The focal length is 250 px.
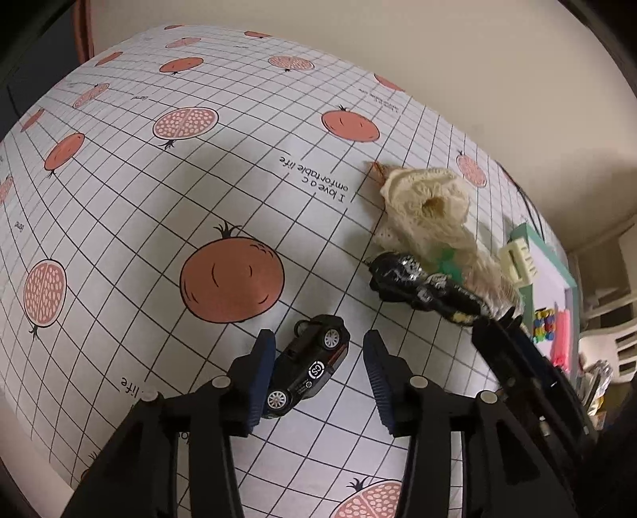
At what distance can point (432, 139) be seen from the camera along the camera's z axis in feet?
0.932

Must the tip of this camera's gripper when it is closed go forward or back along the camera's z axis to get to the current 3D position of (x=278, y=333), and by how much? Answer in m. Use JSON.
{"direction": "forward", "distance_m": 0.022}

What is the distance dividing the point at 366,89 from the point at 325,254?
0.297 m

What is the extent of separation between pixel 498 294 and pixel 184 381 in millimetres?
252

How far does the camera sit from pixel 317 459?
5.13 inches

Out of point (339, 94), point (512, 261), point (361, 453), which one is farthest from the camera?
point (339, 94)

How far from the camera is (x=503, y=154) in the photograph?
36.1 centimetres

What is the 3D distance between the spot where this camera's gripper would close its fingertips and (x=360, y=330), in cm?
4.8

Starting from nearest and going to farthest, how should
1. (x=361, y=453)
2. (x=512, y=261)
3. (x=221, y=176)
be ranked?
(x=361, y=453) < (x=221, y=176) < (x=512, y=261)

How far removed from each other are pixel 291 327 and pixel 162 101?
0.965ft

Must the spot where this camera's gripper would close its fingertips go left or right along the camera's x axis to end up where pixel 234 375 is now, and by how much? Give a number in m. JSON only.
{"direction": "left", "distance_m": 0.030}

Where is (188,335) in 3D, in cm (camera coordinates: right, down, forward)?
(-8.2, 3.8, 13.6)

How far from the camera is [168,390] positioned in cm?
12.1

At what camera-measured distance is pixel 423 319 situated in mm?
184

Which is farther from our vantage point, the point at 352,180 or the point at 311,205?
the point at 352,180

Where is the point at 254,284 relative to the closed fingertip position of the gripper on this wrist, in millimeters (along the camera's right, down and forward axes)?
(-42, -28, 28)

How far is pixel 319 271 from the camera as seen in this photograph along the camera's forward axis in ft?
0.569

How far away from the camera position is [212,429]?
0.178ft

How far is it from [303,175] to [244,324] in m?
0.132

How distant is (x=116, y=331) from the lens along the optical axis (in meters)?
0.121

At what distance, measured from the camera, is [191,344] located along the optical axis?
135 mm

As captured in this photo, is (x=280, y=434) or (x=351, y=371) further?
(x=351, y=371)

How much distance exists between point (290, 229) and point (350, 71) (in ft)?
1.104

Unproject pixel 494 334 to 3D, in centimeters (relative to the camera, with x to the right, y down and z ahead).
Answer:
(8.9, 3.0, 9.7)

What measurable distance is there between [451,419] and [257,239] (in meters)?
0.156

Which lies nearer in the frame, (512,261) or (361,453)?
(361,453)

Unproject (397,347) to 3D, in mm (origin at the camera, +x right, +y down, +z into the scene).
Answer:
(59, 55, 170)
